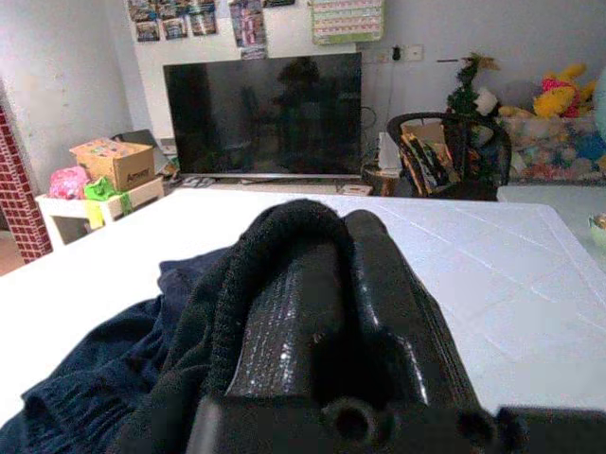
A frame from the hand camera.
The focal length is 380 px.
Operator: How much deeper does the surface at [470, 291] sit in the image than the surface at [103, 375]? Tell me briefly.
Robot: Roughly 20 cm farther from the camera.
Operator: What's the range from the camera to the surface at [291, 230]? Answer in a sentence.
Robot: The camera is 7 cm from the surface at [291, 230].
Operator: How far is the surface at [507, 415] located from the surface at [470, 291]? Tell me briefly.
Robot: Around 41 cm.
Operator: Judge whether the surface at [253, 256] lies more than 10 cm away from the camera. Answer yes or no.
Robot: no
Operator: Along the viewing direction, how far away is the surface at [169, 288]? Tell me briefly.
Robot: Roughly 36 cm.
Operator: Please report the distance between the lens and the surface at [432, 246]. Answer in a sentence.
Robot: It's roughly 54 cm from the lens.
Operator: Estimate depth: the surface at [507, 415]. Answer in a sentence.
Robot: The surface at [507, 415] sits about 6 cm away.
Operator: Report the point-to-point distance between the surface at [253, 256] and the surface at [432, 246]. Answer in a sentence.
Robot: They're about 51 cm apart.
